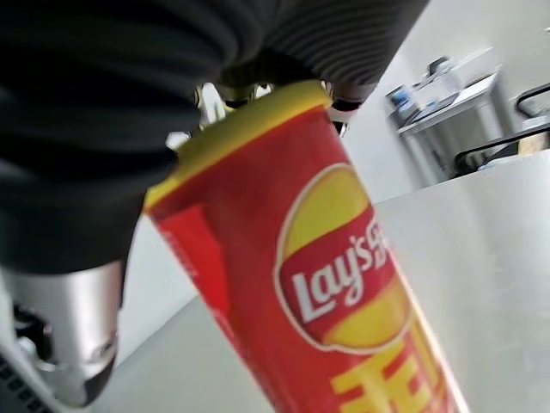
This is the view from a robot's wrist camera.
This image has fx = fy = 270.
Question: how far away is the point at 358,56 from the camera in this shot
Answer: approximately 7.6 centimeters

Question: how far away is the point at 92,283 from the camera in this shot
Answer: approximately 6.0 centimeters

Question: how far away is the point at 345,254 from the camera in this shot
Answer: approximately 7.7 centimeters

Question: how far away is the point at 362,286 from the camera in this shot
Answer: approximately 7.8 centimeters

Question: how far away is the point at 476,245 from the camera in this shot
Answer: approximately 30.3 centimeters

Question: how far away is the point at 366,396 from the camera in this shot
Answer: approximately 8.0 centimeters

